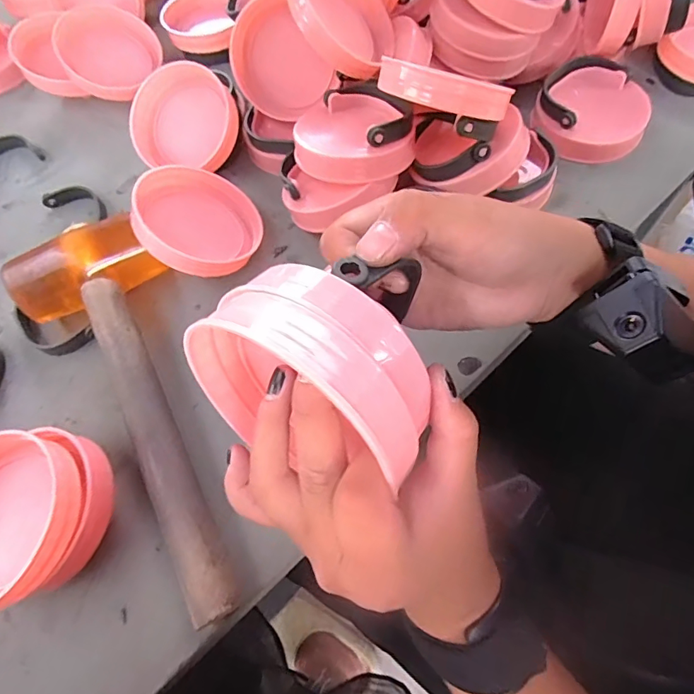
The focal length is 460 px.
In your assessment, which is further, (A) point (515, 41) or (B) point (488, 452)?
(B) point (488, 452)

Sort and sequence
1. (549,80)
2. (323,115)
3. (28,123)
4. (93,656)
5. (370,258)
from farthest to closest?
(28,123)
(549,80)
(323,115)
(93,656)
(370,258)

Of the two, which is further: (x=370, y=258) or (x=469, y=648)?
(x=469, y=648)

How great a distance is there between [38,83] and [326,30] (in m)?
0.320

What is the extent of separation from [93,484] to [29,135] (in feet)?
1.272

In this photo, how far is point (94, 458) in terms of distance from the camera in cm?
29.9

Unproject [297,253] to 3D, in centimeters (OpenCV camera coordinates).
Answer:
(-4.2, -8.1, 39.4)

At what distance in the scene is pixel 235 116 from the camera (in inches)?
16.06

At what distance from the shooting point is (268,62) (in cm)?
40.0

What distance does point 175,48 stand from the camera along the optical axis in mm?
494

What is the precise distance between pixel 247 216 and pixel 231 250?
33 millimetres

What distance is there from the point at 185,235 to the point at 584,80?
0.389 meters

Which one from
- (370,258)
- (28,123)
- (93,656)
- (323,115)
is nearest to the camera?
(370,258)

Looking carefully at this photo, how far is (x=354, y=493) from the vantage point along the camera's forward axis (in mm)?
143

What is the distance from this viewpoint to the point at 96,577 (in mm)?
301

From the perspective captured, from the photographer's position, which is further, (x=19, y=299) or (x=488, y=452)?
(x=488, y=452)

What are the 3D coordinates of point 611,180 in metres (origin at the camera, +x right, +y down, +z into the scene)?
(0.234, -0.147, 0.391)

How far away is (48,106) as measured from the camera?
0.485 m

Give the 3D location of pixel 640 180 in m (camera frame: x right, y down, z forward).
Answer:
(0.262, -0.149, 0.394)

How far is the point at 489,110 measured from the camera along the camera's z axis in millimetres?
305

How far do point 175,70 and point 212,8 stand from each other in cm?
18.9

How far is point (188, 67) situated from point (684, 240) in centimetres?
111.3

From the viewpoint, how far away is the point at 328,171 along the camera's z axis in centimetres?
34.5
